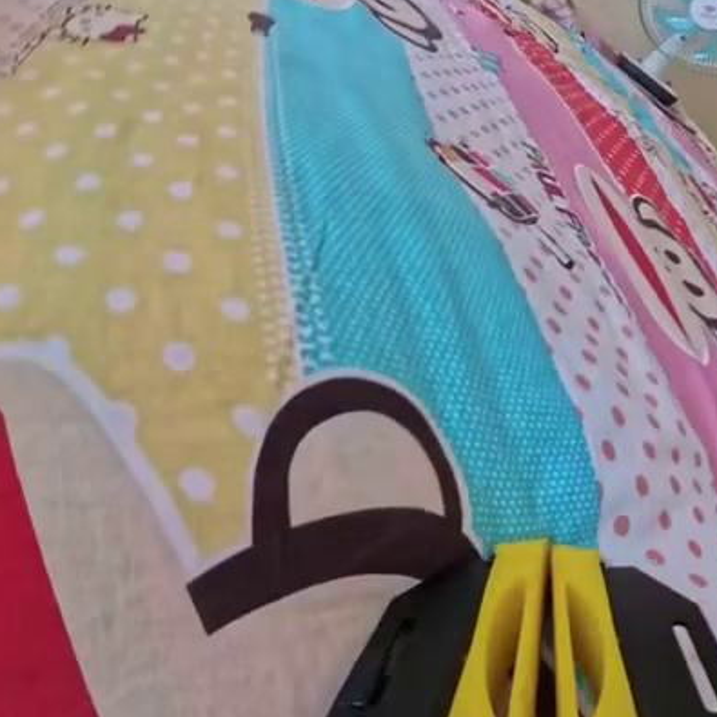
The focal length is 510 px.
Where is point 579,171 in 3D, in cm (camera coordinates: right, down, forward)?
(17.2, -17.2, 41.9)

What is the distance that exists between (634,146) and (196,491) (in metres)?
0.69

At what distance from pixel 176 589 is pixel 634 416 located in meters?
0.20

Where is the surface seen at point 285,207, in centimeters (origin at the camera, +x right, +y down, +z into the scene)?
(-2.7, -5.2, 18.4)

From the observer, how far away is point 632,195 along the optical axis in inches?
18.26

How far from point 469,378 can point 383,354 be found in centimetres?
3.1

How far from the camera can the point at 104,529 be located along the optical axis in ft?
0.31

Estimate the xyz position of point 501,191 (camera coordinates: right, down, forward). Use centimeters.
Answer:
(7.7, -10.2, 30.2)

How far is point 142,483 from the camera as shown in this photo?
0.10 m

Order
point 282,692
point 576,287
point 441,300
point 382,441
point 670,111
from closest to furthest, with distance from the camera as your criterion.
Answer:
point 282,692 → point 382,441 → point 441,300 → point 576,287 → point 670,111

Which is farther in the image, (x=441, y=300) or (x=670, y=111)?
(x=670, y=111)

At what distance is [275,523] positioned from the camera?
0.367 feet

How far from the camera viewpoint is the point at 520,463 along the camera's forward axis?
155mm

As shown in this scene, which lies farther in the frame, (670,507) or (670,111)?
(670,111)

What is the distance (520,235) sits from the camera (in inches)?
10.52

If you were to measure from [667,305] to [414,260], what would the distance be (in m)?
0.23

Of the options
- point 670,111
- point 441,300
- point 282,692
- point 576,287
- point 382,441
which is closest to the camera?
point 282,692

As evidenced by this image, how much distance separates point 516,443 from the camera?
0.523 feet

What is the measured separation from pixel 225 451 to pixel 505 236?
0.19m

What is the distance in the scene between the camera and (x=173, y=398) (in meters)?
0.12

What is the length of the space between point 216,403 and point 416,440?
0.05 m

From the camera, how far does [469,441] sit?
0.498 feet

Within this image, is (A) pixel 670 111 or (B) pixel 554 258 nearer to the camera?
(B) pixel 554 258
